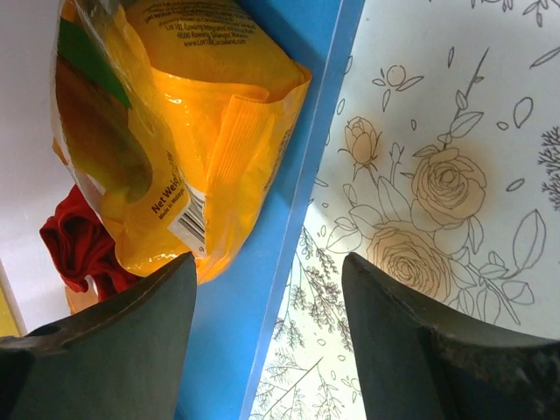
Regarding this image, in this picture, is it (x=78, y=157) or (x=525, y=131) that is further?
(x=78, y=157)

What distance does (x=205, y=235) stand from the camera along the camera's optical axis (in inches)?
6.61

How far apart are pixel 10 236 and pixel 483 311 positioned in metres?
0.65

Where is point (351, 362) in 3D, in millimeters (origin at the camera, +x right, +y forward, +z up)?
(38, 201, -82)

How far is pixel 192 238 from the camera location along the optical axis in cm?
17.0

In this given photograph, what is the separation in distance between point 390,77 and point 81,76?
0.480 feet

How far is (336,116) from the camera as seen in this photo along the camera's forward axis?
0.536ft

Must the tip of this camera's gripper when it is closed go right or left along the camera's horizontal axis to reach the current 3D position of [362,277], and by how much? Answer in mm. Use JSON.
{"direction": "right", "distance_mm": 29}

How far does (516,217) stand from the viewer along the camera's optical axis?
0.395 ft

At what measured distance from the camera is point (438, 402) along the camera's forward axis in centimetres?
6.3

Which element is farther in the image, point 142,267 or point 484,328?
point 142,267

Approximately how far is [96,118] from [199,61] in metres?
0.09

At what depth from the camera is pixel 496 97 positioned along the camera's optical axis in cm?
11.5

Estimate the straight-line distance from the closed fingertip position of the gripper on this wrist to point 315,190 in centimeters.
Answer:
5.2

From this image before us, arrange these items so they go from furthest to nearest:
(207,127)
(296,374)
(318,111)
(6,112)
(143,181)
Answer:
(6,112), (296,374), (143,181), (318,111), (207,127)

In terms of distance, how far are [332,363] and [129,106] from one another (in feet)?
0.57

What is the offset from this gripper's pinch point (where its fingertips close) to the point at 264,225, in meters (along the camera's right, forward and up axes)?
(-0.004, 0.069, 0.011)

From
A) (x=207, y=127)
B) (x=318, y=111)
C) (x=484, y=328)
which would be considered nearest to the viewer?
(x=484, y=328)

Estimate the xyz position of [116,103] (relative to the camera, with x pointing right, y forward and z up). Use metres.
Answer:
(-0.081, 0.185, 0.052)

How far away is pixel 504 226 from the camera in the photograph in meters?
0.12

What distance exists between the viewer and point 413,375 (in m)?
0.07

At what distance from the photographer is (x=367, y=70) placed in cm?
14.6

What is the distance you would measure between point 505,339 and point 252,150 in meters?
0.11

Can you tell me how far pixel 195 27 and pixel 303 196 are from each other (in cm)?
9.2

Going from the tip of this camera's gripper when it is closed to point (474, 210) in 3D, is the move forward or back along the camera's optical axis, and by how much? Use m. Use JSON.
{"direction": "back", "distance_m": 0.019}

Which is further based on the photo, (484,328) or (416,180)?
(416,180)

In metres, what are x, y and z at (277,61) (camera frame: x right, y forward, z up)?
(-0.001, 0.152, 0.059)
